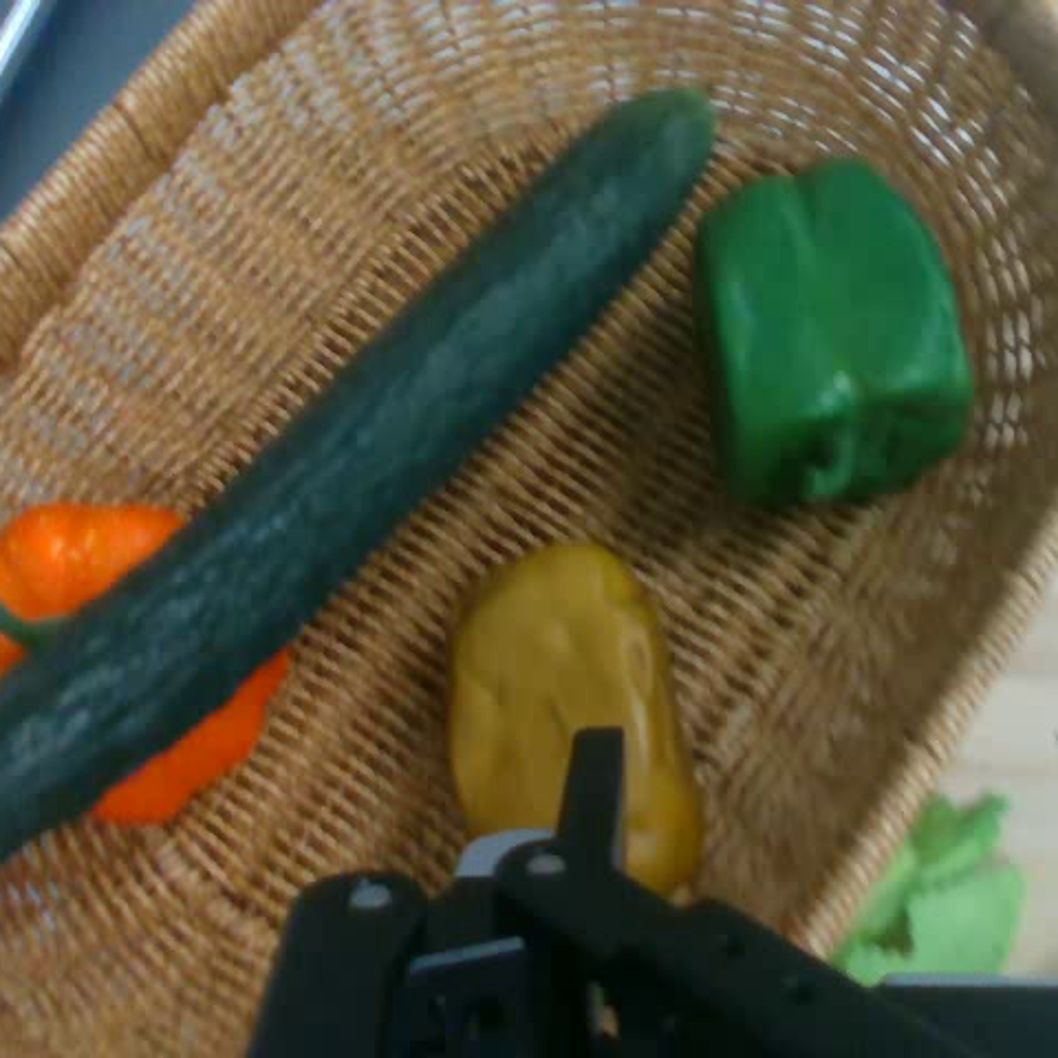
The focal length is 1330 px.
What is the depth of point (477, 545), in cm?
37.1
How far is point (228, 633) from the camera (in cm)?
28.7
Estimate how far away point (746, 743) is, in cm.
34.6
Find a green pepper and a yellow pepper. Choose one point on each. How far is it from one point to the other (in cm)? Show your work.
Green pepper: at (834, 331), depth ≈ 31.8 cm
Yellow pepper: at (571, 708), depth ≈ 30.5 cm
Offset in the image plane ≈ 10.8 cm
Depth offset = 31.8 − 30.5 = 1.3 cm
Straight-line distance = √(offset in the image plane² + depth offset²) = √(10.8² + 1.3²) = 10.9 cm
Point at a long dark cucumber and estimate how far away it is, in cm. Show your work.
Pixel: (364, 463)
Edge pixels: (289, 424), (391, 534)
Span in pixels = √((391 − 289)² + (534 − 424)²) = 150 px
Real span ≈ 3.5 cm
Depth = focal length × real span / span in pixels = 1330 × 3.5 / 150 = 31.0 cm
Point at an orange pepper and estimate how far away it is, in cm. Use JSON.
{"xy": [78, 552], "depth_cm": 31.8}
